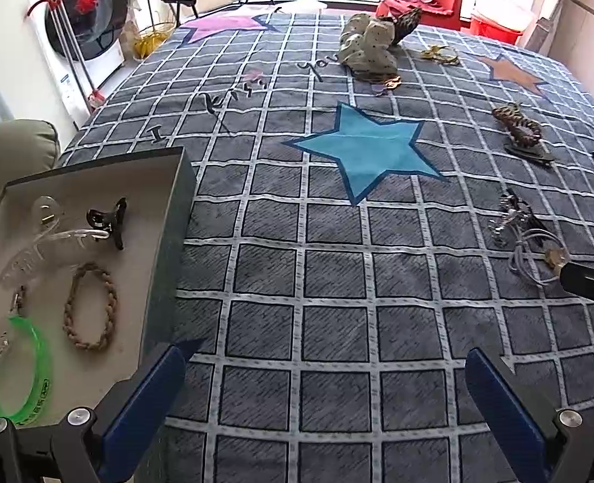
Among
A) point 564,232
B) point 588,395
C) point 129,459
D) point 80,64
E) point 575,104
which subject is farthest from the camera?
point 80,64

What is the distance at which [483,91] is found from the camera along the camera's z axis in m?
0.345

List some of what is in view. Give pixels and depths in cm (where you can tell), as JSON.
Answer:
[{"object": "green bangle", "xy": [17, 377]}, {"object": "box", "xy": [167, 225], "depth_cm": 19.1}, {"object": "tray", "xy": [167, 257], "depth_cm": 19.0}]

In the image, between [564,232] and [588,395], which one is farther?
[564,232]

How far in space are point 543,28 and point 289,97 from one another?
206.8cm

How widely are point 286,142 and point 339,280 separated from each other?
136mm

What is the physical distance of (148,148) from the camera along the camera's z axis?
28.6 centimetres

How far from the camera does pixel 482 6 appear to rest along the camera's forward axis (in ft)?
4.413

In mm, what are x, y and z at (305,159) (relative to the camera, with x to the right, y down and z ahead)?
(7, -66, 265)

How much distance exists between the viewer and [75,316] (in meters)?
0.185

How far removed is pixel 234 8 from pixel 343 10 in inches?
25.94

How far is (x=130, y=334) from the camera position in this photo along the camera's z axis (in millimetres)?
179

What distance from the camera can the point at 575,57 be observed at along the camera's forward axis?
1.192 m

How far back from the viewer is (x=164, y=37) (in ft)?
5.434

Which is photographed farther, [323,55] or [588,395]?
[323,55]

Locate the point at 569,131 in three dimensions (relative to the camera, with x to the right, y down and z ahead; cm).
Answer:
(34.4, -14.5, 30.7)

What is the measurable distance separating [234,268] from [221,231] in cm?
3.2

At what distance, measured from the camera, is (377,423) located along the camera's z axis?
6.01 inches
